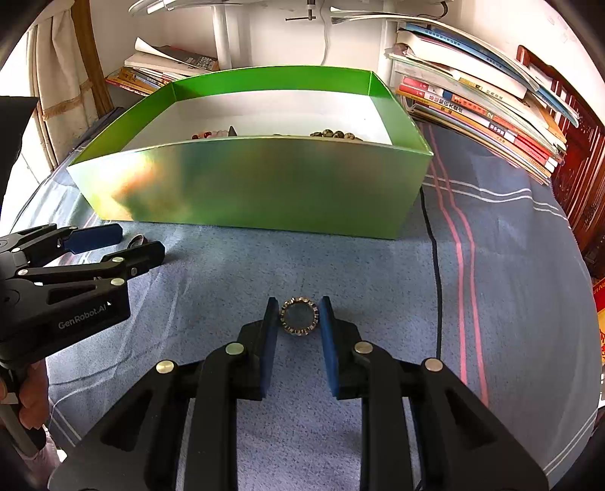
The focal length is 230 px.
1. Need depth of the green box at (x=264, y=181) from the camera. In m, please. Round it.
approximately 0.13 m
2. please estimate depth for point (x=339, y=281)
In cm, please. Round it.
approximately 14 cm
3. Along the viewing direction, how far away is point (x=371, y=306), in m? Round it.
approximately 0.13 m
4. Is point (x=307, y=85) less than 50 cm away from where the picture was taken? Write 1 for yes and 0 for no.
1
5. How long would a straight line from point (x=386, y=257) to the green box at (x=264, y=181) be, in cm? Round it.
approximately 9 cm
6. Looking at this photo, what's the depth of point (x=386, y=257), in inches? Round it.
approximately 6 in
